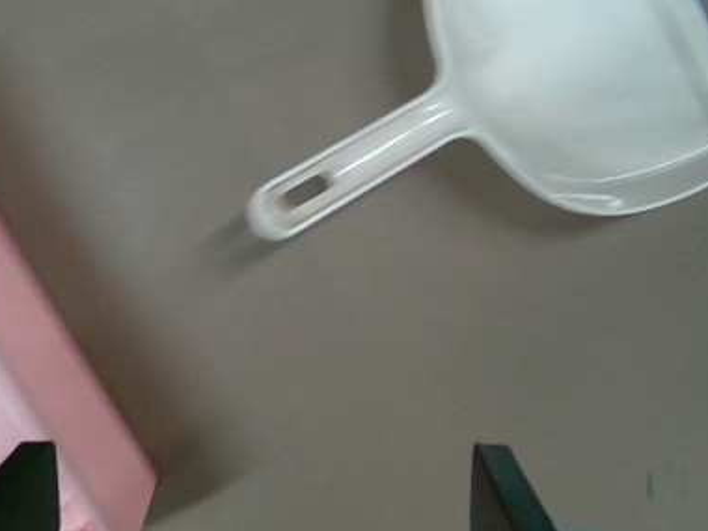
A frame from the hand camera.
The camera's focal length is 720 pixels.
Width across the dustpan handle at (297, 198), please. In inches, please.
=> approx. 1.3 inches
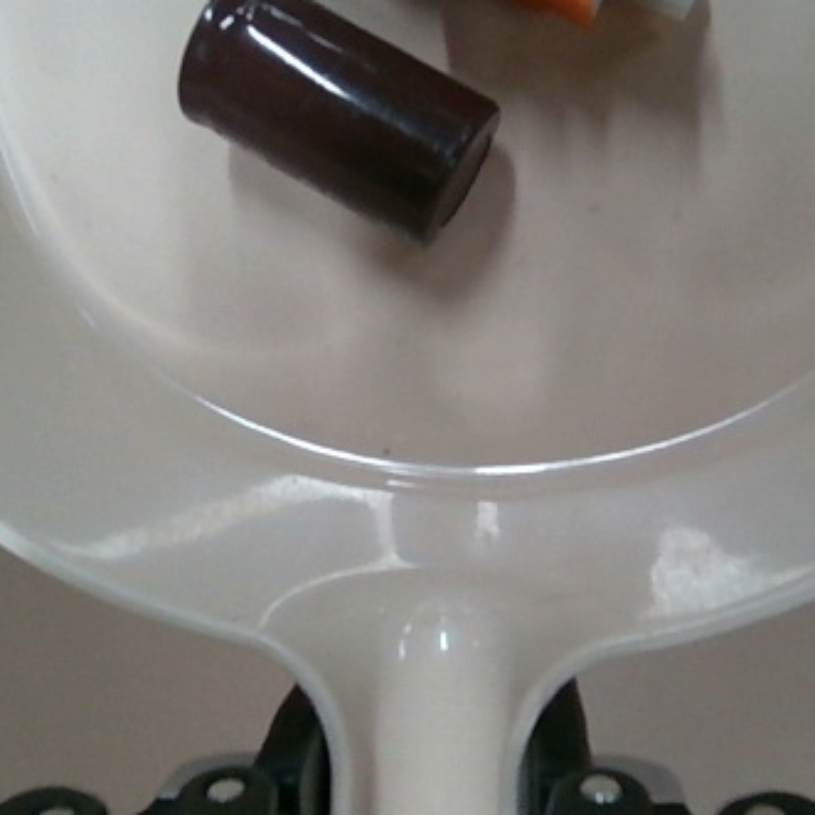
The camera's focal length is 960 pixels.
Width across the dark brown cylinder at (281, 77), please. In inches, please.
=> approx. 1.3 inches
